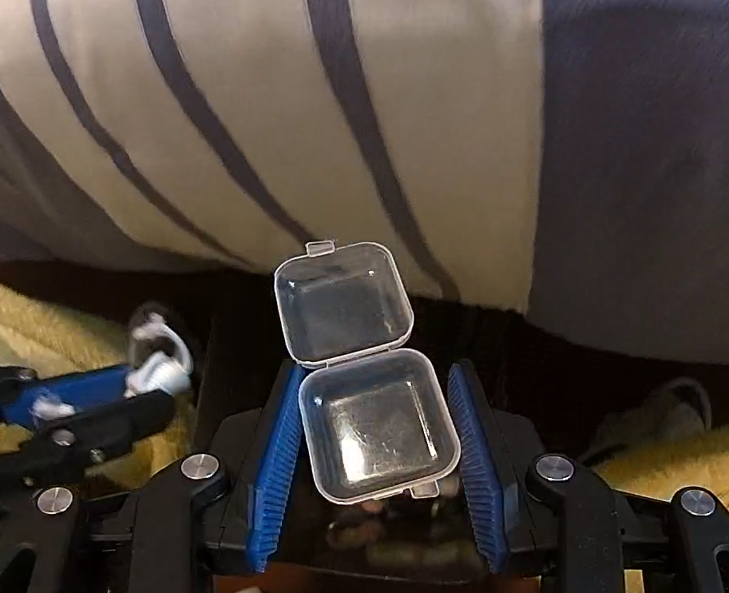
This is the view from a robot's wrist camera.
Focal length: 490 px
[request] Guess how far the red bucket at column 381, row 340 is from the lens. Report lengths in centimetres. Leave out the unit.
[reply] Not found.
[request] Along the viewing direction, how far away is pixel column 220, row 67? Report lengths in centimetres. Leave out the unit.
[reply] 11.9
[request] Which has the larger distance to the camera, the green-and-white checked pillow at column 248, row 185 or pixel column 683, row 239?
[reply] Not in view.
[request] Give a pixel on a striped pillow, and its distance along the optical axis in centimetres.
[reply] column 374, row 10, 9.5 centimetres
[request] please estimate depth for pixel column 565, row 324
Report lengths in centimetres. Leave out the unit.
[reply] 23.3
